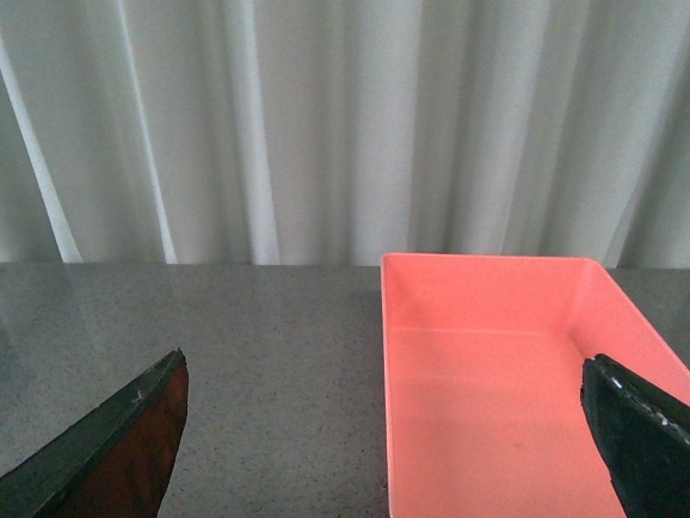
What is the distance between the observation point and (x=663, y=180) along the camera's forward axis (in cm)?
68.7

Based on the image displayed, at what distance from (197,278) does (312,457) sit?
1.216 feet

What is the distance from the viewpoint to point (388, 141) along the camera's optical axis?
64.7 centimetres

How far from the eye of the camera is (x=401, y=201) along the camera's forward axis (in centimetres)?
68.7

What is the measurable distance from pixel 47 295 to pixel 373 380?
48.8 cm

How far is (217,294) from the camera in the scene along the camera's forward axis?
0.676 m

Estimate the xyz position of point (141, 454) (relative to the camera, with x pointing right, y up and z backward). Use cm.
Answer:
(-3.5, -3.4, -8.1)

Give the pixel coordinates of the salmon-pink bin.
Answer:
(481, 263)

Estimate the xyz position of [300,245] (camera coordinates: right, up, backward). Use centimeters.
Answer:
(-7.0, 2.2, -74.5)

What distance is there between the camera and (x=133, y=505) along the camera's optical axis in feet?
0.259

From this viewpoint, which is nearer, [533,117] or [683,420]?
[683,420]

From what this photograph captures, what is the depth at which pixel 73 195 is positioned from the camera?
0.697m

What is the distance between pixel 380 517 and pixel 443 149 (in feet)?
1.578

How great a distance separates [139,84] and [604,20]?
0.588m

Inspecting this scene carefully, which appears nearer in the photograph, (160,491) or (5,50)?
(160,491)

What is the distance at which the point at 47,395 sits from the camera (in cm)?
50.0

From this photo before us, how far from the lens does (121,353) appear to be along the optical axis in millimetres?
560

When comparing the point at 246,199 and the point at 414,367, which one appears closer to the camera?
the point at 414,367
